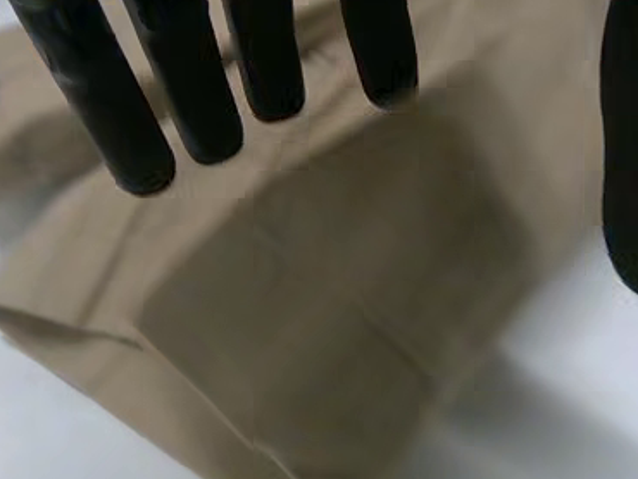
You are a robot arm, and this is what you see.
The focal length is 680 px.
Prompt: Please tell me the depth of the spot at pixel (583, 376) as seen from the camera.
Response: 17.9 cm

Prompt: Find the distance between the spot at pixel (545, 354) and the camera.
Response: 18.8 cm

Prompt: How far is the spot at pixel (512, 397) from me, looking through this camera?
Response: 18.2 cm

Prompt: How far does the camera sit from the spot at pixel (494, 443)?
Response: 17.6 cm

